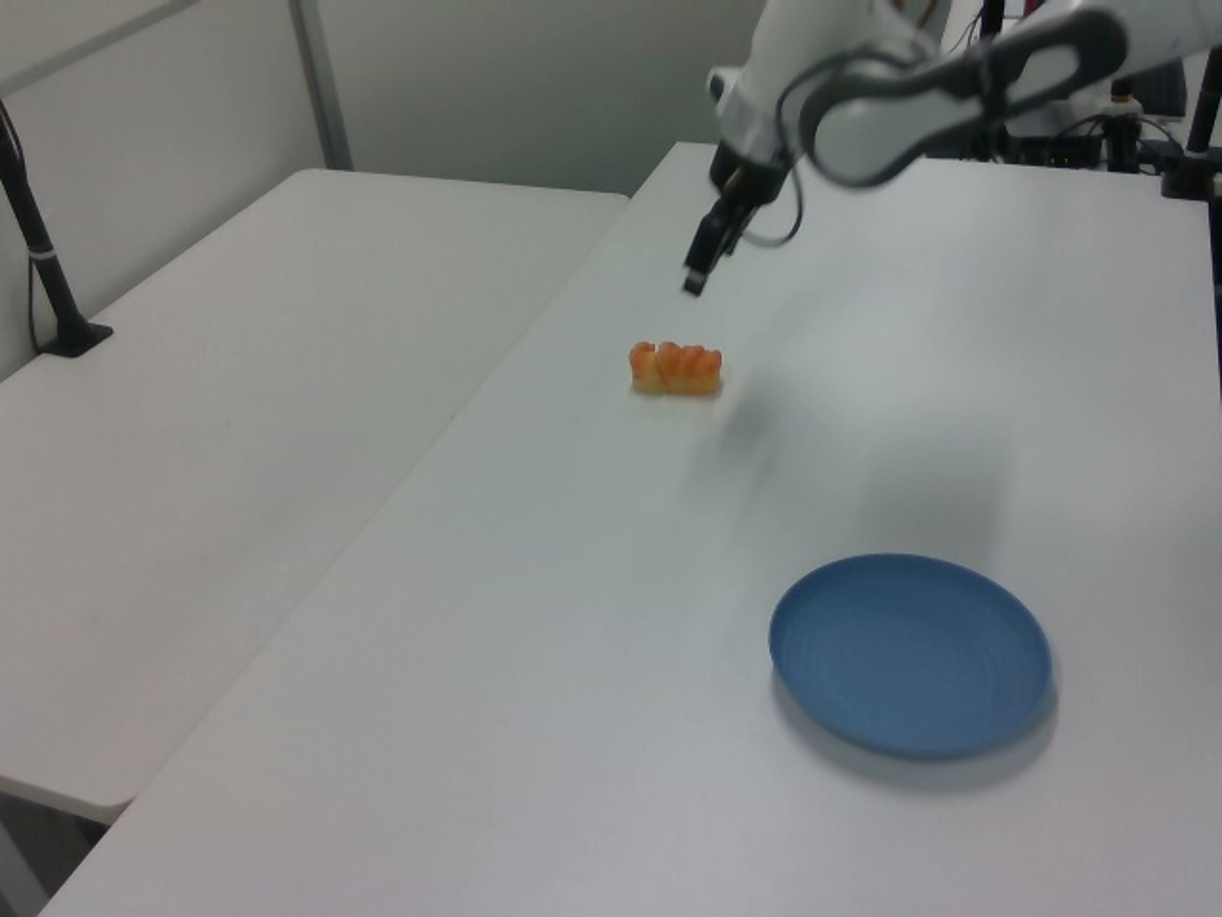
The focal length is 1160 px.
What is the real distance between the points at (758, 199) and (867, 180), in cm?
17.9
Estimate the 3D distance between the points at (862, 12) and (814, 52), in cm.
5.0
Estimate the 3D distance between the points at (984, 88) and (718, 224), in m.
0.30
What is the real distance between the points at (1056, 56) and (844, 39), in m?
0.20
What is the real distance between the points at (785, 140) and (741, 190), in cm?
7.1
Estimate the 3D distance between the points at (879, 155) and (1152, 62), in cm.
21.4
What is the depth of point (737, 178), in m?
1.13
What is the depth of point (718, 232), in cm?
114.0
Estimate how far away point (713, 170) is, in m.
1.15
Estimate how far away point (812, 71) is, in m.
1.03
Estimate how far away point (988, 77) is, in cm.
90.6
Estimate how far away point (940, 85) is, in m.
0.92
